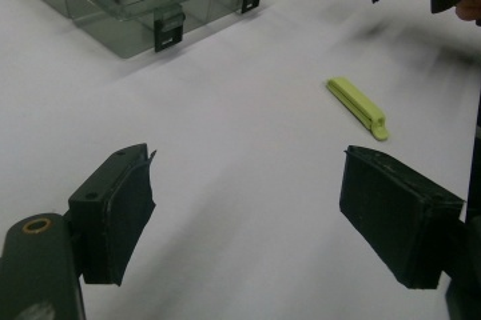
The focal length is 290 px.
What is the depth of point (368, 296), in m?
0.145
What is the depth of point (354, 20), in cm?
33.4
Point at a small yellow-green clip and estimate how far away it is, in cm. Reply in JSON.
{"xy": [361, 106], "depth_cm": 22.0}
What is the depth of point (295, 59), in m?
0.262
